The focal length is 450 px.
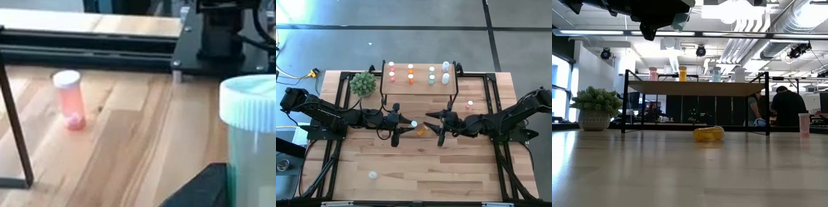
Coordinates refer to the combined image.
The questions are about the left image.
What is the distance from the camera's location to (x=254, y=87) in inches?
3.70

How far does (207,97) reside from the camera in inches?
21.28

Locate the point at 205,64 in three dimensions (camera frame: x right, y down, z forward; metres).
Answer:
(0.086, -0.050, 0.566)

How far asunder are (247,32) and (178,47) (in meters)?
0.094

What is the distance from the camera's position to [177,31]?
68.6cm

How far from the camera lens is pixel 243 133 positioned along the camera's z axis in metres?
0.090

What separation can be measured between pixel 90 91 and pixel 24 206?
190 millimetres

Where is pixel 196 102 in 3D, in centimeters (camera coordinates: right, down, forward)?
(7.1, -0.1, 53.4)

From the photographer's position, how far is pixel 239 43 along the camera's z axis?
566 millimetres

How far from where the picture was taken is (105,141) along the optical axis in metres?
0.490

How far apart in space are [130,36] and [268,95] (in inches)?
22.71

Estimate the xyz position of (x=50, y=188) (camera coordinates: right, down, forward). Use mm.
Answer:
(-77, 78, 440)

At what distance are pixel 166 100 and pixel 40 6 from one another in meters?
2.598

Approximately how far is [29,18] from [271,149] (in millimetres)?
717

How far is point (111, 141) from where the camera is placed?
48.9 cm

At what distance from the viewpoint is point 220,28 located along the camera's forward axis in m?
0.553

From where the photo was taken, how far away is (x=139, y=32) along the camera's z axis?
690 millimetres
